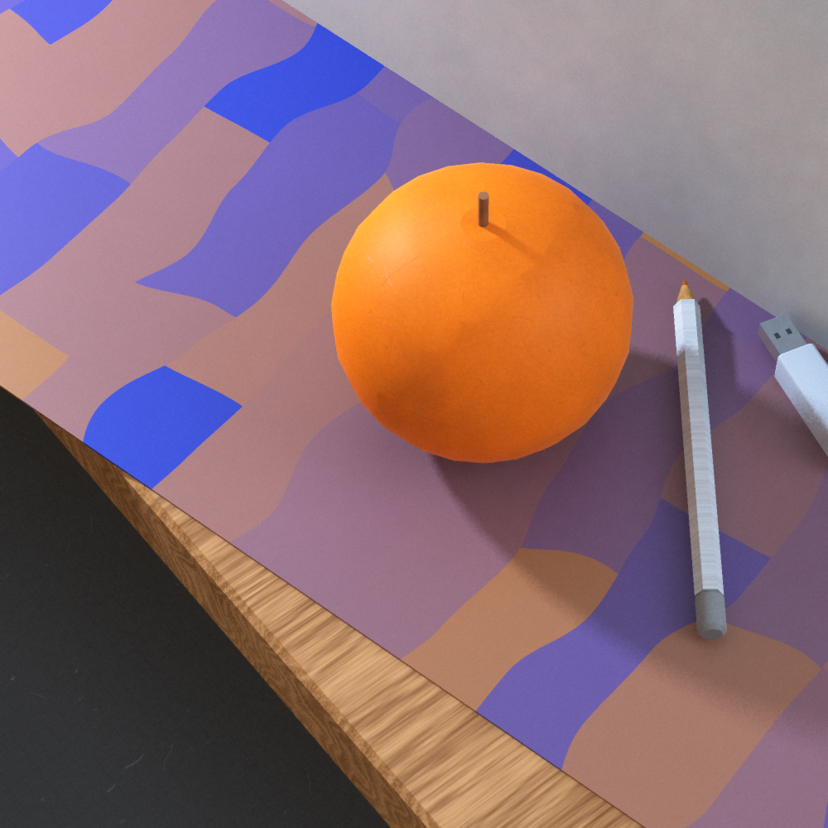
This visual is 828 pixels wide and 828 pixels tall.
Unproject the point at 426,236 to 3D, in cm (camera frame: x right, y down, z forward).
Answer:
(0.3, -4.3, 53.9)

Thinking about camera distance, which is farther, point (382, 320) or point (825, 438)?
point (825, 438)

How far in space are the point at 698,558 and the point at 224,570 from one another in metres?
0.12

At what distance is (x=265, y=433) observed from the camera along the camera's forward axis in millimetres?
590

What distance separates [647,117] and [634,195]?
32 mm

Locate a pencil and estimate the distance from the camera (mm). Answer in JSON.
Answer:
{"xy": [699, 468], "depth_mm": 573}

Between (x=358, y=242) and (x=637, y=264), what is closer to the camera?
(x=358, y=242)

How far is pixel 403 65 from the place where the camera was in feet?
2.16

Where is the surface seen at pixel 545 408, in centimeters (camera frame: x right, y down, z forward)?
(3.2, -0.1, 54.2)

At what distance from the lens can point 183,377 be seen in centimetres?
60.1

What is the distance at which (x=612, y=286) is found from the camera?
0.55 m

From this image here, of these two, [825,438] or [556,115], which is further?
[556,115]

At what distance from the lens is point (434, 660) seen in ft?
1.80

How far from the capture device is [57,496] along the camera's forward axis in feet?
5.21

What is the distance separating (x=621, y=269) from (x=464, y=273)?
4.4 centimetres

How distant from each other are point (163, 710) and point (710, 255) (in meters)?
0.94

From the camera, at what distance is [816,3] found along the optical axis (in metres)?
0.52

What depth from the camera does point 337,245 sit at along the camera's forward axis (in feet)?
2.05
